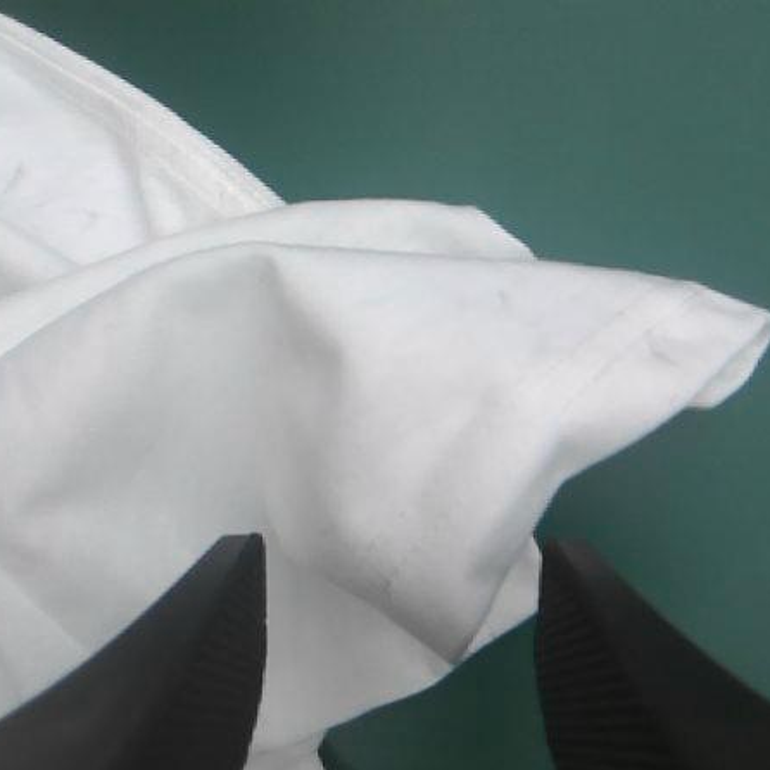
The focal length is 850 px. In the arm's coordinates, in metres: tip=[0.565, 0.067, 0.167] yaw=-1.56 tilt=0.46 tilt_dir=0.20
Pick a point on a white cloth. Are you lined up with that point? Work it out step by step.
White cloth: at (119, 361)
Going straight down, the gripper lands at: (426, 540)
Gap right in the image ≈ -0.052 m
Gap up in the image ≈ 0.036 m
Image right, in the arm's axes = (cos(yaw), sin(yaw)) = (cos(-1.56), sin(-1.56)) = (0.011, -1.000)
Image up, in the arm's axes = (-sin(yaw), cos(yaw)) = (1.000, 0.011)
Move = gap right · image right + gap up · image up = -0.052 · (0.011, -1.000) + 0.036 · (1.000, 0.011) = (0.035, 0.052) m
Goal = tip + move = (0.565, 0.067) + (0.035, 0.052) = (0.600, 0.119) m
Distance to move = √(0.035² + 0.052²) = 0.063 m
Lined up (within 0.02 m)? 0.063 ≥ 0.02, so no
